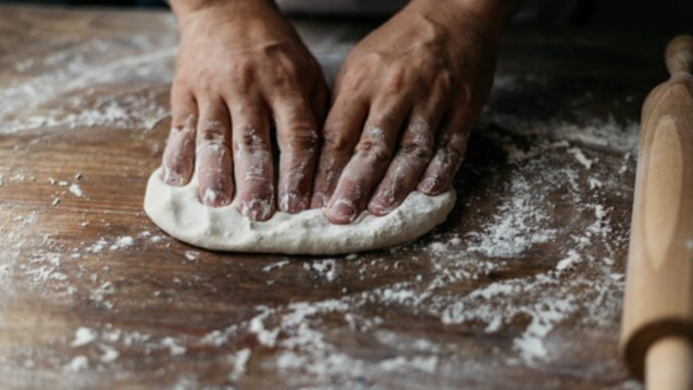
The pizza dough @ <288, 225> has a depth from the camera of 94.5 centimeters.
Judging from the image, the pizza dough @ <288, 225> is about 23.5 centimeters long.
